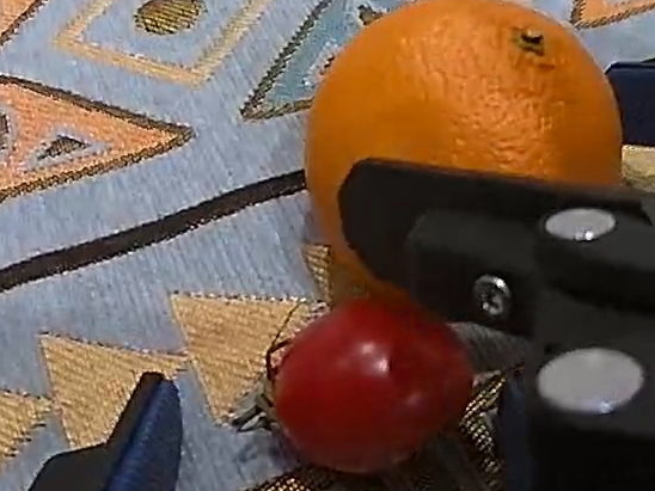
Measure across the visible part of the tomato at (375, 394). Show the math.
Real size ~ 2.6 cm
Edge pixels: (317, 317), (419, 451)
Size in the image = sqrt((419 - 317)**2 + (451 - 317)**2) = 168 px
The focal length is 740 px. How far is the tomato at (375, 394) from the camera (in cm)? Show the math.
Distance = focal length * real size / size in the image = 740 * 2.6 / 168 = 11.5 cm
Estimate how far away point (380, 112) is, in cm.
11.6
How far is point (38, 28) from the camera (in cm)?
18.4
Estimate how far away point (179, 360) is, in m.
0.13
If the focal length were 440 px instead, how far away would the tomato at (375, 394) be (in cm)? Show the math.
Distance = focal length * real size / size in the image = 440 * 2.6 / 168 = 6.8 cm
